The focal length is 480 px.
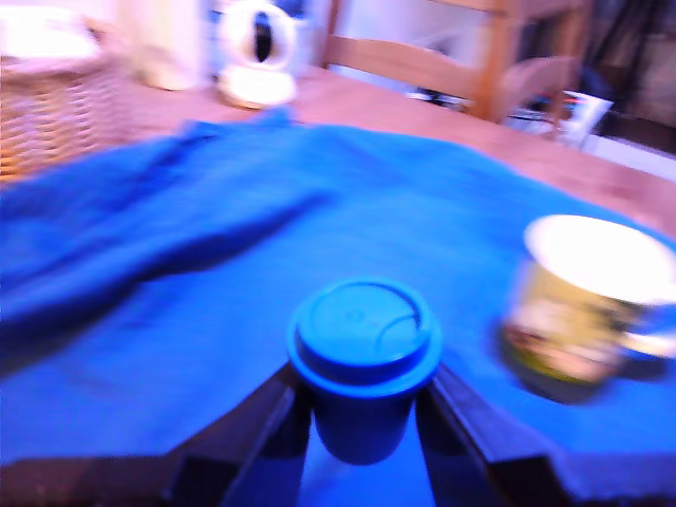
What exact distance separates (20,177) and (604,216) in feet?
1.58

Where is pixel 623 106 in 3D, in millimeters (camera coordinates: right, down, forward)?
(1668, -895, 2829)

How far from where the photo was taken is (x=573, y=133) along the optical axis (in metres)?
1.59

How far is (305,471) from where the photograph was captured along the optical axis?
0.750 ft

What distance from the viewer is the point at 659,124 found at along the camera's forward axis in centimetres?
286.3

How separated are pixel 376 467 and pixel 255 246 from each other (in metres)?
0.20

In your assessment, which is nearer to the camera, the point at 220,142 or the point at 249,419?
the point at 249,419

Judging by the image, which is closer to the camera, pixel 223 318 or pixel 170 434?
pixel 170 434

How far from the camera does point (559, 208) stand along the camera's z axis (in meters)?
0.42

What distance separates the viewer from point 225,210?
35.3 centimetres

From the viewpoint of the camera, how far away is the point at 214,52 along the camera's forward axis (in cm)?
64.4

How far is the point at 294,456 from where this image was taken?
0.10 m

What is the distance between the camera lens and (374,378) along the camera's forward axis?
0.09 meters

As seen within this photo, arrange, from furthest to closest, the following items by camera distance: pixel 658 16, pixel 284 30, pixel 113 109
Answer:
pixel 658 16, pixel 284 30, pixel 113 109

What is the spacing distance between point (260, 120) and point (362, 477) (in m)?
0.38

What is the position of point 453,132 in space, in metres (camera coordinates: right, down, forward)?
(0.146, -0.162, 0.619)

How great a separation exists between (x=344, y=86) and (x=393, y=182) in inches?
12.52

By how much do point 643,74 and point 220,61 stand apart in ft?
9.77

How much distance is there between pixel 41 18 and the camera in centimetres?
38.4

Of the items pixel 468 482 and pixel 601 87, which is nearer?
pixel 468 482

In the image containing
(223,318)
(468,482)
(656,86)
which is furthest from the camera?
(656,86)

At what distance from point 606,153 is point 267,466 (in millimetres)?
2838

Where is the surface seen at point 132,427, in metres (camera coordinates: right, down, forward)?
(-0.108, 0.088, 0.248)
